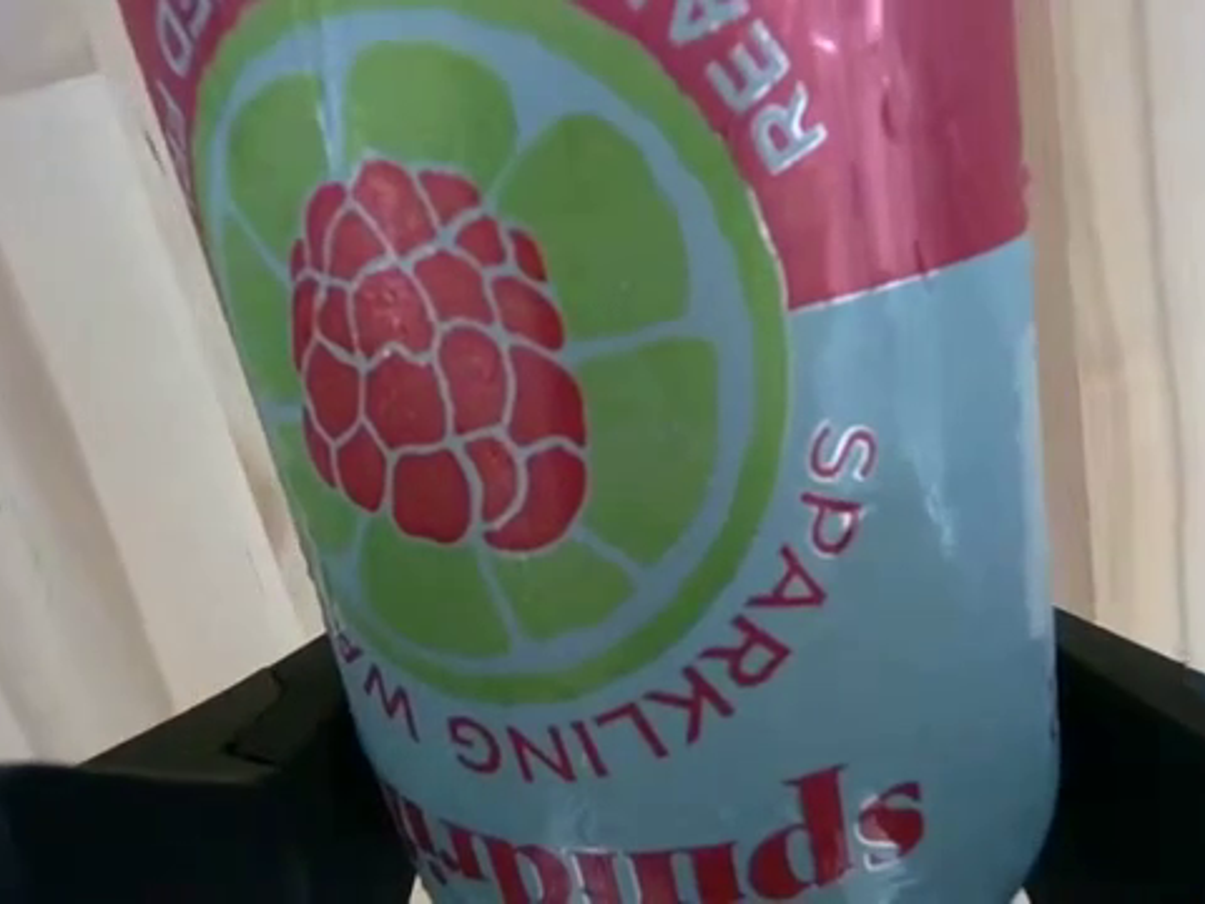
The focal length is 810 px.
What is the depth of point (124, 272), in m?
0.210
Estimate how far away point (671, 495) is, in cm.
5.3
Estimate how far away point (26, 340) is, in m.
0.213
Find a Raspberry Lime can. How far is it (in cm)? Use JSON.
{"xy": [618, 249], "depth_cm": 5.0}
